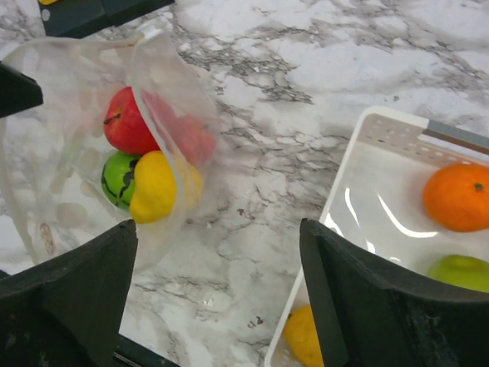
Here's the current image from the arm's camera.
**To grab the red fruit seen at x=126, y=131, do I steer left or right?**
To center on the red fruit seen at x=126, y=131, the arm must translate left.

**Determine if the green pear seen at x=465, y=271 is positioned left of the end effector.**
No.

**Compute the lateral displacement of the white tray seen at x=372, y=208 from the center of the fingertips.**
To line the gripper up with the white tray seen at x=372, y=208, it needs to move 178 mm to the right.

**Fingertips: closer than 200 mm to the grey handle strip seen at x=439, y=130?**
No.

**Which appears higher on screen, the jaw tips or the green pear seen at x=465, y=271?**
In the frame, the jaw tips appear higher than the green pear seen at x=465, y=271.

